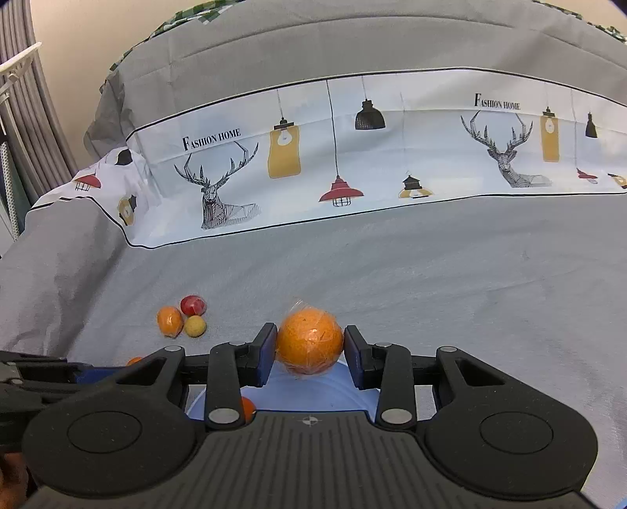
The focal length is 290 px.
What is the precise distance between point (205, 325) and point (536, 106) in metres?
0.776

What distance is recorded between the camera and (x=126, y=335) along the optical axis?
13.89 inches

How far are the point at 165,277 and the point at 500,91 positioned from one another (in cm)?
74.6

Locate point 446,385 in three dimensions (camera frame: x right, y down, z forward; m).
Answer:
(0.038, 0.034, 0.071)

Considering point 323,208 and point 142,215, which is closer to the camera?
point 323,208

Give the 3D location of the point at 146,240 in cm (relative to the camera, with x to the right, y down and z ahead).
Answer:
(-34.7, -4.7, 54.0)

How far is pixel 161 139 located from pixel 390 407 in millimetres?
665

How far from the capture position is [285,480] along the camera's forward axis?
0.040m

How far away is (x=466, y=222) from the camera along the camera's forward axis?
41.3 centimetres

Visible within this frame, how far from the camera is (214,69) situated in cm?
47.2

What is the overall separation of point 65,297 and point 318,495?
485mm

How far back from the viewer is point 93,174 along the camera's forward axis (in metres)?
0.479

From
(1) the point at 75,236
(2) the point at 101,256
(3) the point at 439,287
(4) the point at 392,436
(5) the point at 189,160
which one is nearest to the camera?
(4) the point at 392,436

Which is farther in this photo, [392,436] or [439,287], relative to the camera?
[439,287]

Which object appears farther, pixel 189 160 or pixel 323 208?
pixel 189 160

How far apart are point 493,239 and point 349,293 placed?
9.23 inches

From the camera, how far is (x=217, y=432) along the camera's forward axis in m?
0.052

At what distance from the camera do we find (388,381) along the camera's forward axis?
7.3 cm

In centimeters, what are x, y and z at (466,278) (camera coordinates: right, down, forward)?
(19.6, 1.9, 33.5)

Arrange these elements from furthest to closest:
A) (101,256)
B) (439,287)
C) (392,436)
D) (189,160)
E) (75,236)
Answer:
(189,160) → (101,256) → (75,236) → (439,287) → (392,436)

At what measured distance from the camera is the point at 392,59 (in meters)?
0.447

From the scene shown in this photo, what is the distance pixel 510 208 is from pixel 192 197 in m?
0.626

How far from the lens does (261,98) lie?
50.7cm
